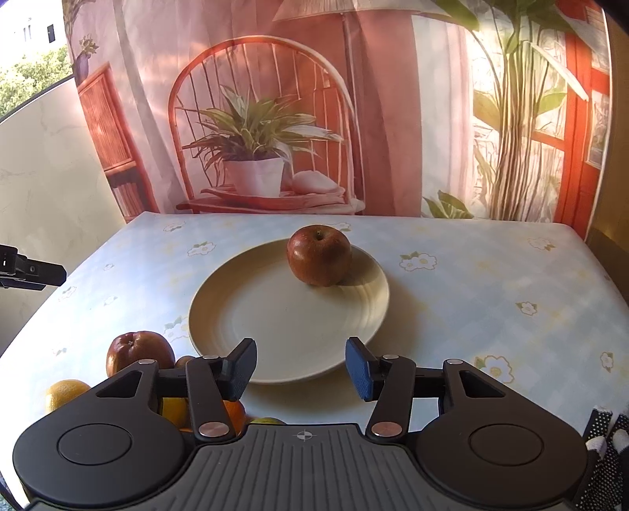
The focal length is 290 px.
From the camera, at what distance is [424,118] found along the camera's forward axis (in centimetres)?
42.5

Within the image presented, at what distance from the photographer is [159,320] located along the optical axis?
1.084ft

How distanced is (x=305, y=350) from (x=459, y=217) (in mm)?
445

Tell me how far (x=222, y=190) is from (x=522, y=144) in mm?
643

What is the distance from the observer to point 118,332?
0.323 meters

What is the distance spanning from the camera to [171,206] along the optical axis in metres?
0.736

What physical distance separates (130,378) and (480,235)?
43.5cm

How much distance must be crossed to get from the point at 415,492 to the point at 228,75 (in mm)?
618

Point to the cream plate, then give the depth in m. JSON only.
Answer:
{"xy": [274, 315], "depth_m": 0.303}

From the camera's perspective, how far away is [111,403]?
5.9 cm

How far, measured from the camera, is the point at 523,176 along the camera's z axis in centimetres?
41.1

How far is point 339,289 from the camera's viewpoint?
0.318 metres

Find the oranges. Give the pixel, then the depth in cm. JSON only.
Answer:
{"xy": [64, 393], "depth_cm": 19.1}

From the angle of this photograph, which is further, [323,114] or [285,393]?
[323,114]

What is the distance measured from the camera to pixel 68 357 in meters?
0.295

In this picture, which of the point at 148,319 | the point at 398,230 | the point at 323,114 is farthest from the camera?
the point at 323,114

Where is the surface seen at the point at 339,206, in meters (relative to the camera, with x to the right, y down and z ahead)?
(0.077, -0.136, 0.585)

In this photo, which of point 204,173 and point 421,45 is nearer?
point 421,45

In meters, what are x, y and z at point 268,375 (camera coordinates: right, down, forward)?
(-0.028, 0.088, 0.246)
